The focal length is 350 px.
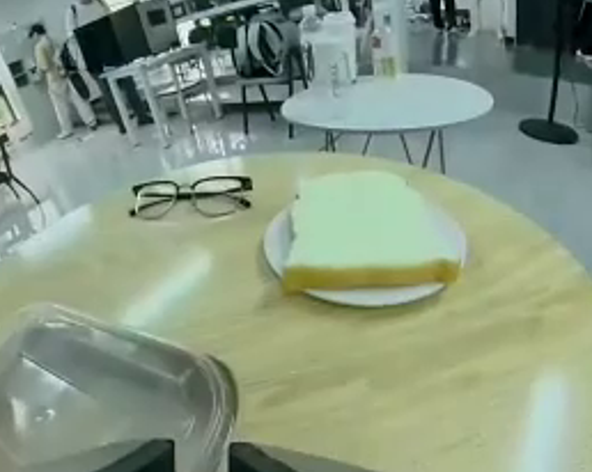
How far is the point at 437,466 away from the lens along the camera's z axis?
0.479ft

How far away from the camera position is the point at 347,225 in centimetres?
25.7

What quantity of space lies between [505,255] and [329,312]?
0.484 ft

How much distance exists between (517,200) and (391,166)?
1543 mm

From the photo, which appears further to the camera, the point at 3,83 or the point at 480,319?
the point at 3,83

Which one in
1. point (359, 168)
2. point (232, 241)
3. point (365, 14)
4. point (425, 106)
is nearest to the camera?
point (232, 241)

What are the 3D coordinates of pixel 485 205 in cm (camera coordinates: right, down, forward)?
(17.4, -3.0, 31.8)

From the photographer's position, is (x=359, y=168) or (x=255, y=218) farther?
(x=359, y=168)

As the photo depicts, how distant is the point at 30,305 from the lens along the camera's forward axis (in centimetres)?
25.4

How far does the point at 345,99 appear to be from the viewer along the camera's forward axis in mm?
762

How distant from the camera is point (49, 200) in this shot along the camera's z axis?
7.986ft

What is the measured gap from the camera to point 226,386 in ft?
0.602

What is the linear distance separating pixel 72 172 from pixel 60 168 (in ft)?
1.306

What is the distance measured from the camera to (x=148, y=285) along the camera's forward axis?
26.9 centimetres

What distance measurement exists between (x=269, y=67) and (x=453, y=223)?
2.344 m

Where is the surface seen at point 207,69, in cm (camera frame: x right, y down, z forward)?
(-77.7, -161.2, 314.2)

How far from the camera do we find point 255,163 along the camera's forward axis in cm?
44.7

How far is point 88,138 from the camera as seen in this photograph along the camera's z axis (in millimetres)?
3812

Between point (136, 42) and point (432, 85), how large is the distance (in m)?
2.642

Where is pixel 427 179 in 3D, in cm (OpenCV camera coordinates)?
(13.5, -5.8, 36.4)

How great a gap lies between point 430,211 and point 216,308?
0.178m

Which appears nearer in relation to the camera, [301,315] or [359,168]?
[301,315]

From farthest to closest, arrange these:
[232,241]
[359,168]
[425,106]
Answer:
[425,106] > [359,168] > [232,241]
